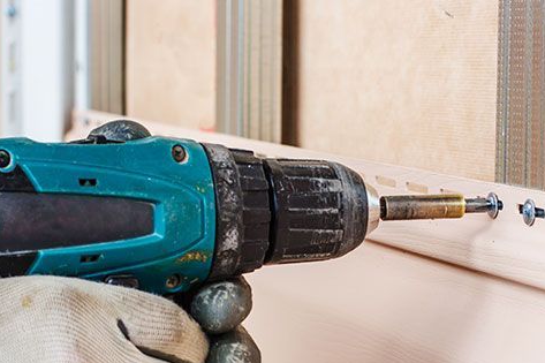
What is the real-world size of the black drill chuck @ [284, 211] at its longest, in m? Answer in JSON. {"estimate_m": 0.068}
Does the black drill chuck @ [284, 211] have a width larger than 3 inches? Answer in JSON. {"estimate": false}
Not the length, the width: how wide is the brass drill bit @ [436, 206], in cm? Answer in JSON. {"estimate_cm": 1.0}
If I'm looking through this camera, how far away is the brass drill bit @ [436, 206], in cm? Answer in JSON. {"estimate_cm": 68.7}
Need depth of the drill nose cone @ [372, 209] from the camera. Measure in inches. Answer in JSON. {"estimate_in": 26.6}
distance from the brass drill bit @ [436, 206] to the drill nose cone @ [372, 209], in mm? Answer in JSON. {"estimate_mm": 30}
